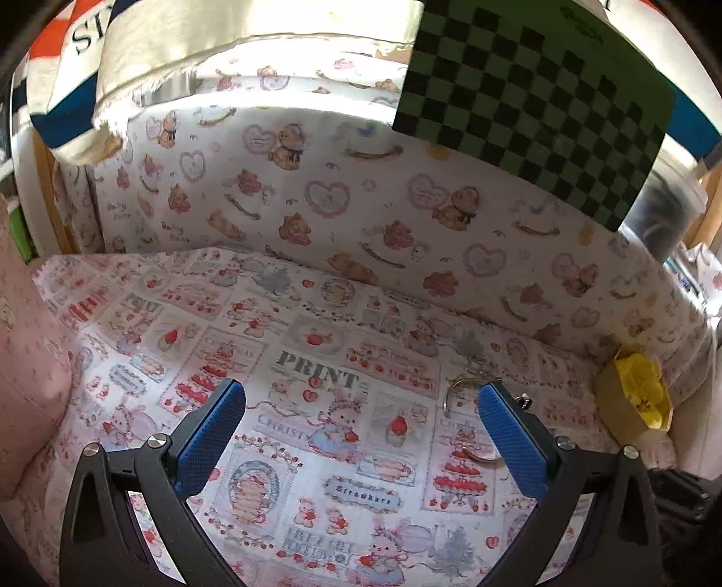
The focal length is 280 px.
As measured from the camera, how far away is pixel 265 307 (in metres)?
0.208

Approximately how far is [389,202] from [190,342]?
179 millimetres

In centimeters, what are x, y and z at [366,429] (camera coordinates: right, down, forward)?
(0.4, 7.8, 15.7)

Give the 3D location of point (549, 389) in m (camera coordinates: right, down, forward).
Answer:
(0.176, 0.082, 0.204)

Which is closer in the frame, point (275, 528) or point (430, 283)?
point (275, 528)

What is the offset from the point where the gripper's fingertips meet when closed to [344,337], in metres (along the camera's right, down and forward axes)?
(-0.010, -0.009, 0.072)

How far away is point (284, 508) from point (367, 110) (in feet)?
0.833

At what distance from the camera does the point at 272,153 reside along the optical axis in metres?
0.185

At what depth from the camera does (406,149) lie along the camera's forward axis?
163 mm

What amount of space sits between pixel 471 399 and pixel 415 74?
8.55 inches

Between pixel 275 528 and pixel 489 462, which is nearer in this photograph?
pixel 275 528

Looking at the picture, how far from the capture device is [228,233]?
0.245m

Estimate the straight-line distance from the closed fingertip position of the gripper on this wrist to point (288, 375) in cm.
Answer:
6.2

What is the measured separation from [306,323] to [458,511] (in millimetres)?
170

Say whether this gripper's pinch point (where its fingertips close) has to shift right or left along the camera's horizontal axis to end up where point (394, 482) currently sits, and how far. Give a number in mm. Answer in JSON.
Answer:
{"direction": "right", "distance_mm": 21}

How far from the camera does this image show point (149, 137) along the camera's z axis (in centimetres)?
18.1

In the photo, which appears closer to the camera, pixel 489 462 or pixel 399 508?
pixel 399 508

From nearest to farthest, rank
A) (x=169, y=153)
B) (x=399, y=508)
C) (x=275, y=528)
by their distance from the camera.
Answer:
(x=275, y=528) < (x=399, y=508) < (x=169, y=153)

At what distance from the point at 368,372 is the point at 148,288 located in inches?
8.57

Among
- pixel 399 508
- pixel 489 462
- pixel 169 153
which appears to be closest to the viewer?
pixel 399 508

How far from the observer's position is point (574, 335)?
22.8 centimetres

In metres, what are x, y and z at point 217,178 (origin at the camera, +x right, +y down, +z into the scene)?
(-0.125, -0.109, 0.204)

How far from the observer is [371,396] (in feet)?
0.567

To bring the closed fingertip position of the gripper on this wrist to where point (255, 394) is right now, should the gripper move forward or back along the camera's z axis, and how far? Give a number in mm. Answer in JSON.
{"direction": "forward", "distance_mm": 26}

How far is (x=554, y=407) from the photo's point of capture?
0.624 feet

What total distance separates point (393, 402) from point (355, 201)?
14.5 cm

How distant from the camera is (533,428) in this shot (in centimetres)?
7.2
